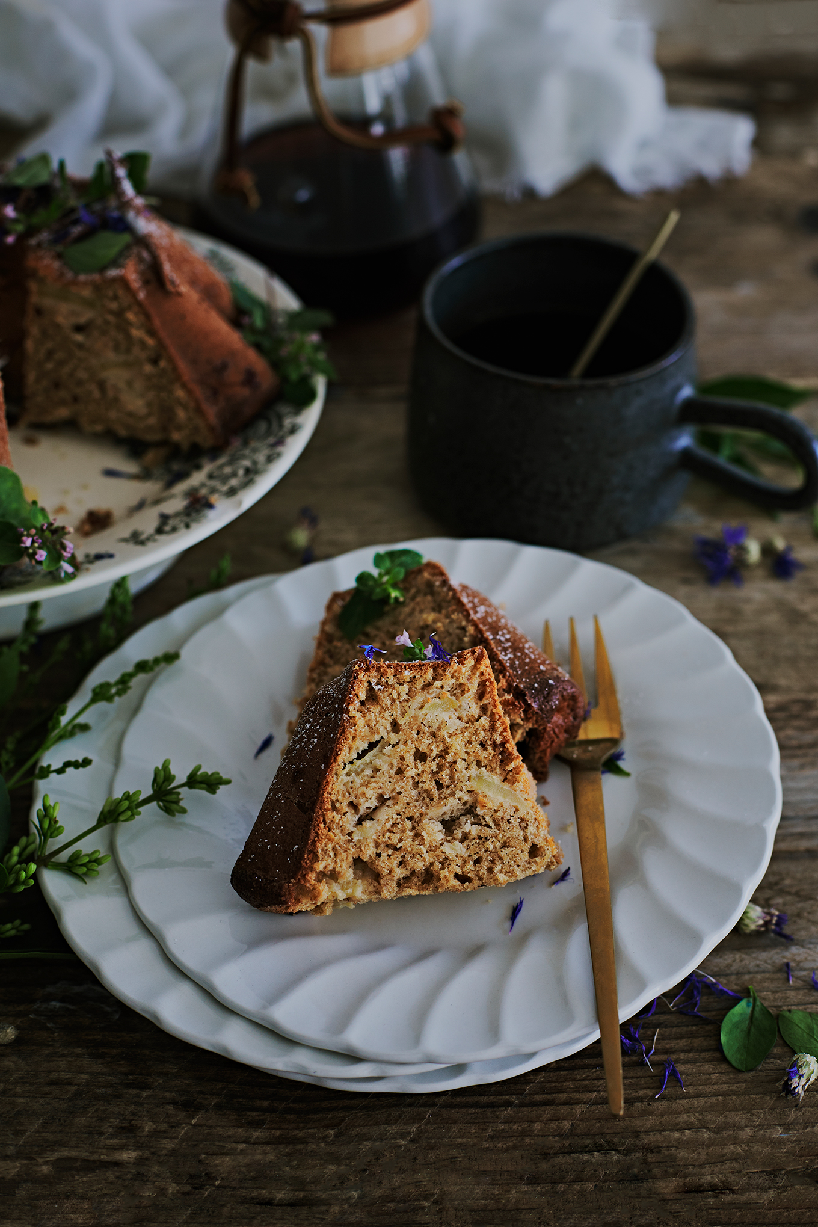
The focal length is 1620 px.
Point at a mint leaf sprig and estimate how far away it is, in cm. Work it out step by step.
Location: (286, 343)
Edge pixels: (237, 281), (317, 389)
Size in pixels = sqrt((317 - 237)**2 + (389 - 281)**2) = 134 px
Real size ~ 5.5 cm
Distance = focal length * real size / size in pixels = 1620 * 5.5 / 134 = 66.5 cm
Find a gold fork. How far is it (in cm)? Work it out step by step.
Location: (593, 841)
Edge pixels: (572, 620), (616, 1113)
Size in pixels = sqrt((616 - 572)**2 + (1113 - 620)**2) = 495 px
Real size ~ 15.6 cm
Distance = focal length * real size / size in pixels = 1620 * 15.6 / 495 = 51.1 cm
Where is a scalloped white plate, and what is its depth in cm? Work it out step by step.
Location: (458, 936)
Edge pixels: (124, 873), (776, 789)
Size in pixels = sqrt((776 - 124)**2 + (873 - 789)**2) = 657 px
Real size ~ 20.4 cm
Distance = focal length * real size / size in pixels = 1620 * 20.4 / 657 = 50.3 cm
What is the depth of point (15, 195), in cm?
65.1
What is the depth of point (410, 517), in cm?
68.0
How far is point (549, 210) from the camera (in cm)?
88.0
